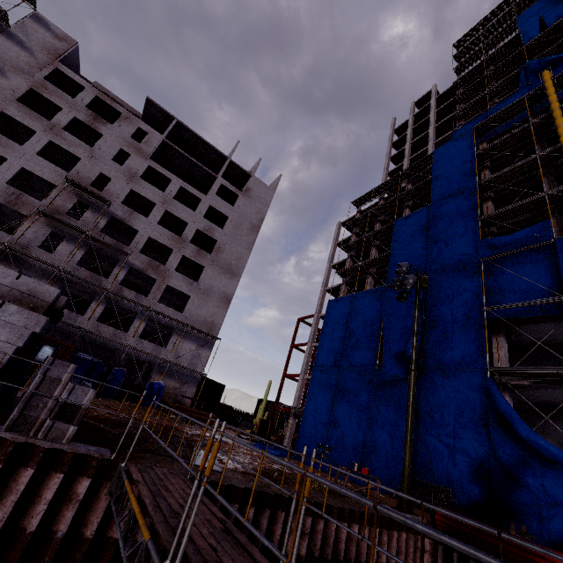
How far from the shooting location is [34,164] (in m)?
26.6

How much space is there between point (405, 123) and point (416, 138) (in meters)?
8.34

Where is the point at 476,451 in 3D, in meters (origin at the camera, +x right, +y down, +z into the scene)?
(10.57, 9.24, 15.27)

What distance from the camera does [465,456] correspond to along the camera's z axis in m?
15.5

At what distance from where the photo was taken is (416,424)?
18.4m

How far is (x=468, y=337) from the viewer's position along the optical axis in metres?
18.4

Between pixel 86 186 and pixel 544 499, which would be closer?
pixel 544 499

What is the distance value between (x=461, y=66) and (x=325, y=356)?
158ft

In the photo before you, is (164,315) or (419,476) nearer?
(419,476)

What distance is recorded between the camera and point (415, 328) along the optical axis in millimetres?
14797

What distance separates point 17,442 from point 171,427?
12.5 meters

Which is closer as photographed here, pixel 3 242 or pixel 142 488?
pixel 142 488

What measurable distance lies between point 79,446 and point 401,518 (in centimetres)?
721

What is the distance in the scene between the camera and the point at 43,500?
5223 millimetres

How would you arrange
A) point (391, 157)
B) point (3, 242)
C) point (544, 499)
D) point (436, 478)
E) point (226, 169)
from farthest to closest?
point (391, 157), point (226, 169), point (3, 242), point (436, 478), point (544, 499)

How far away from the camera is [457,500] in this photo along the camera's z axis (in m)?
14.9

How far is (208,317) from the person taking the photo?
106 feet

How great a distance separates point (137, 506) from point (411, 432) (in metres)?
11.9

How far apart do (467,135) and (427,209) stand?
8460 millimetres

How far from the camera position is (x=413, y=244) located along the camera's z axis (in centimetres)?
2647

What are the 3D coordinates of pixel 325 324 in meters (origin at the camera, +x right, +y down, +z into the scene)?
(4.93, 4.73, 31.23)

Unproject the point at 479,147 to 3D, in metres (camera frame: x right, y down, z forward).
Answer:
(19.70, -13.32, 27.95)

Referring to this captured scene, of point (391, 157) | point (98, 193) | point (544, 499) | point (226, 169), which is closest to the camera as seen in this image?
point (544, 499)
